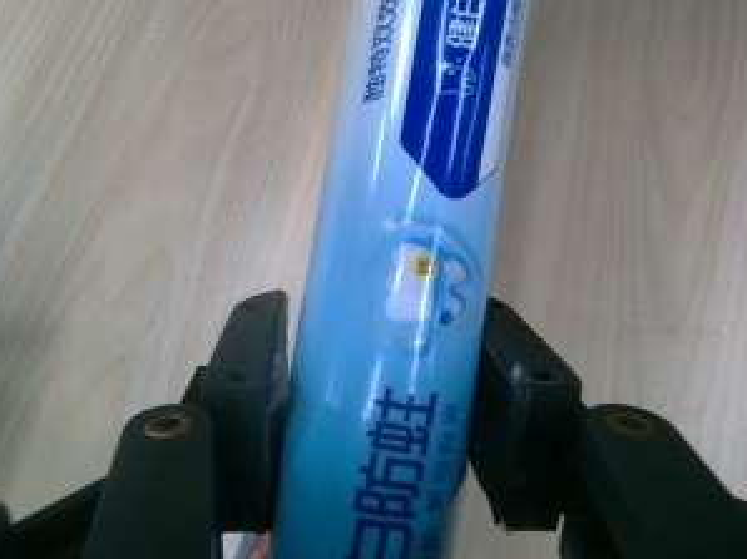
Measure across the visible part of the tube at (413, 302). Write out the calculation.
Physical span ~ 2.6 cm
Edges: (307, 289), (484, 312)
Apparent span = sqrt((484 - 307)**2 + (312 - 289)**2) = 178 px
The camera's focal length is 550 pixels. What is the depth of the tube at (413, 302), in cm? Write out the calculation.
Depth = focal length * physical span / apparent span = 550 * 2.6 / 178 = 8.0 cm
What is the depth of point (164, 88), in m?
0.215
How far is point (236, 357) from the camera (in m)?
0.079
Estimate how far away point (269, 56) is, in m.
0.218
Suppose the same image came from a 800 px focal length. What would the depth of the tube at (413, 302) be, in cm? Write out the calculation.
Depth = focal length * physical span / apparent span = 800 * 2.6 / 178 = 11.7 cm
